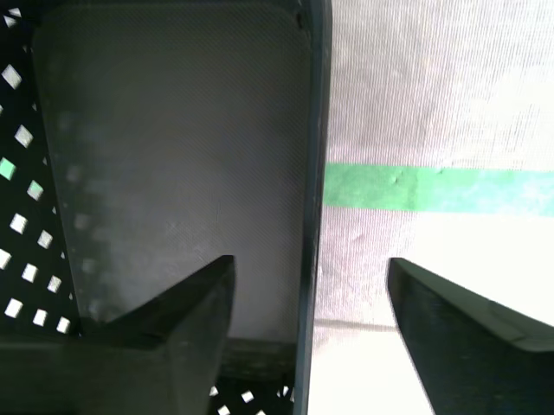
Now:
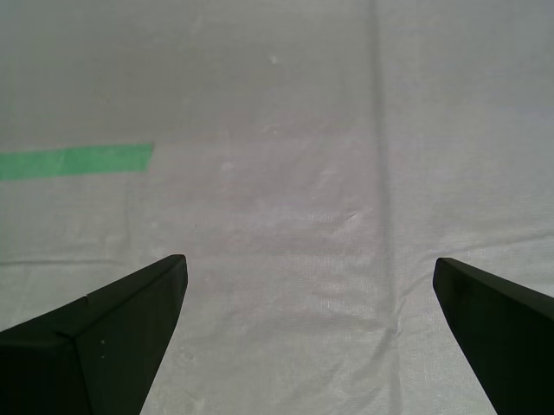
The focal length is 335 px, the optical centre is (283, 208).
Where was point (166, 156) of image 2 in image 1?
out of view
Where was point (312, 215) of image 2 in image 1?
out of view
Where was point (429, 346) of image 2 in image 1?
out of view
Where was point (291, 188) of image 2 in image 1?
out of view
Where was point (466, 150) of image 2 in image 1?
out of view
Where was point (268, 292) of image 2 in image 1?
out of view
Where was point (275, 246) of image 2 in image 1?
out of view
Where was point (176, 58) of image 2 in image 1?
out of view
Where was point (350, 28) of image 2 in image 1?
out of view
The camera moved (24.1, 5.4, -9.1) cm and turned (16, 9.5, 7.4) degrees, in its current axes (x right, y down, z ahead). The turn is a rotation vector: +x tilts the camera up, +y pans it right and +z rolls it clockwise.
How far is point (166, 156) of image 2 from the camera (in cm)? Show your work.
In image 1: out of view, so can't triangulate
Depth by eye: about 23.8 cm
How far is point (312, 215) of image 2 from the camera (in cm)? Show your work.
In image 1: out of view, so can't triangulate
Depth by eye: about 24.3 cm
